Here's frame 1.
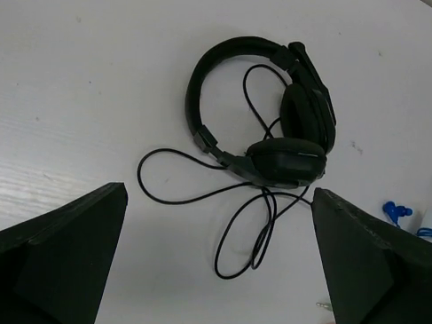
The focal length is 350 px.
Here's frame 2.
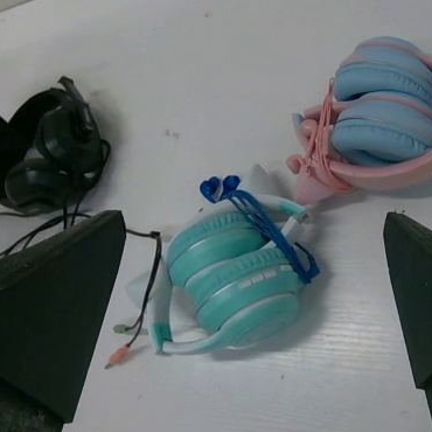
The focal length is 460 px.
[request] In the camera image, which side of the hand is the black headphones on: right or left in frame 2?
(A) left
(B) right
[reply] A
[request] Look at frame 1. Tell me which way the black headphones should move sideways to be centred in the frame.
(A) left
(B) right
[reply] A
